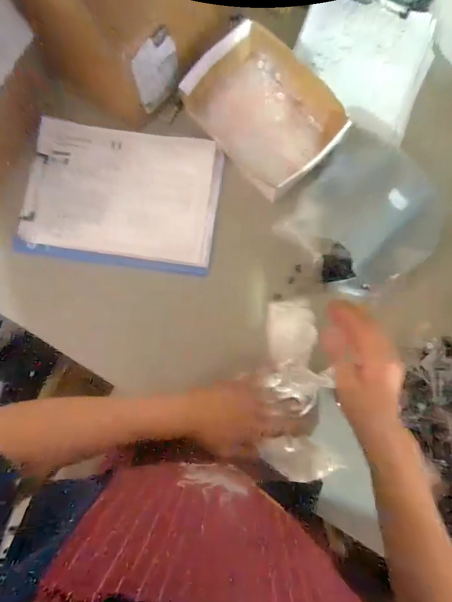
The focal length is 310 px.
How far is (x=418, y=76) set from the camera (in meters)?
0.562

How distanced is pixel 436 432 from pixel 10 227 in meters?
0.714

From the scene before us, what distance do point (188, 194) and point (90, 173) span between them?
170mm

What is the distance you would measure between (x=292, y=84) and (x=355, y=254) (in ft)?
0.963

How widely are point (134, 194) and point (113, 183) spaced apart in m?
0.039

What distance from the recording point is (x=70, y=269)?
484 mm

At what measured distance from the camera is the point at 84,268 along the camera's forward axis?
0.491 metres

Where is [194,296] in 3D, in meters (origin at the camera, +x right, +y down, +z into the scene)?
(-0.053, -0.008, 0.529)

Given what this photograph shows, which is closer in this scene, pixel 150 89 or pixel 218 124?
pixel 150 89

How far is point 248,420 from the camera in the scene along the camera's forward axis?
0.455 m

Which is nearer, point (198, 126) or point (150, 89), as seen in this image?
point (150, 89)

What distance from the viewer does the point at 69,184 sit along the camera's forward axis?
516mm

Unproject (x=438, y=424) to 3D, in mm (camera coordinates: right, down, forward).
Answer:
(317, 185, 462)

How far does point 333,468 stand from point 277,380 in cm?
13.8

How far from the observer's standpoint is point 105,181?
524mm

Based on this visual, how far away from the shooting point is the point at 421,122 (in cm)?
64.4

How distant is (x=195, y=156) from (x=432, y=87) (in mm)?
498

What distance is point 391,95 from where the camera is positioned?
550 millimetres

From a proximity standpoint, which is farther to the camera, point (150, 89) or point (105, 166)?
point (105, 166)

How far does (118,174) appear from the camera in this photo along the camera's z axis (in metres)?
0.526

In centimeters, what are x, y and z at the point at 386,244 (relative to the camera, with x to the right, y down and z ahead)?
(24.3, -8.6, 47.0)
